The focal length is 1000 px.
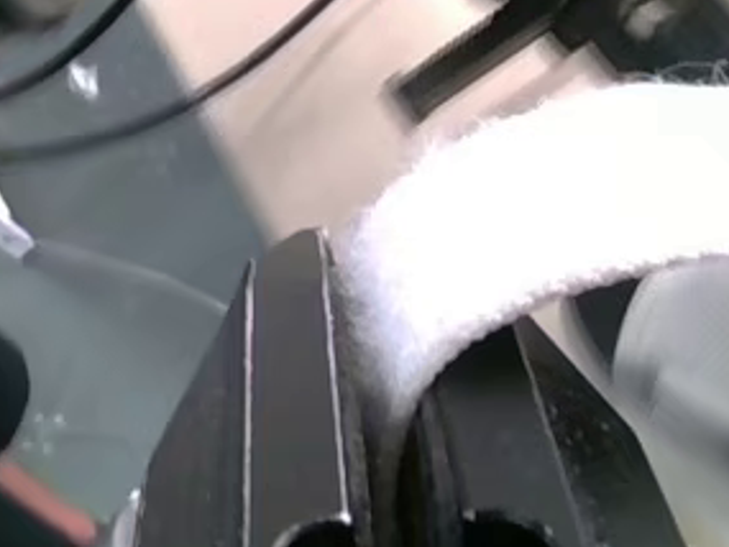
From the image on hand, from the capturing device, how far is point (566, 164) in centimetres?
7.3

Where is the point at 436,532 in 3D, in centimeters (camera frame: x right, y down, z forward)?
(0.4, 1.6, 6.5)

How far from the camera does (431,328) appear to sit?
0.233ft

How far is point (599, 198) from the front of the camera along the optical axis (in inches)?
2.79

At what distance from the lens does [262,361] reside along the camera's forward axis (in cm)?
7.1

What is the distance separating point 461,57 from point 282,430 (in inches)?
7.94

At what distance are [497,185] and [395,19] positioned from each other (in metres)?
0.290

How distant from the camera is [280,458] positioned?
2.56 inches

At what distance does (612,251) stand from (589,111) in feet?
0.040

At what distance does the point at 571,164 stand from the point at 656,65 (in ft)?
0.563

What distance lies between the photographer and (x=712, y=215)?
6.8cm

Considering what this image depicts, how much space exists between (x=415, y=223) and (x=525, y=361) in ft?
0.043

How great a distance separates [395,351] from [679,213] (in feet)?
0.071

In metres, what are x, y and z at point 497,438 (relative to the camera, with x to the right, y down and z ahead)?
(0.008, 0.011, 0.066)

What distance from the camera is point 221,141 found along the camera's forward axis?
36.1 centimetres

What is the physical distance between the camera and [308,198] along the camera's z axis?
329mm

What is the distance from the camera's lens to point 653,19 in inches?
9.14

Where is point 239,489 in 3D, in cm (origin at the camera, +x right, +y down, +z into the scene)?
(-0.8, 1.4, 6.4)
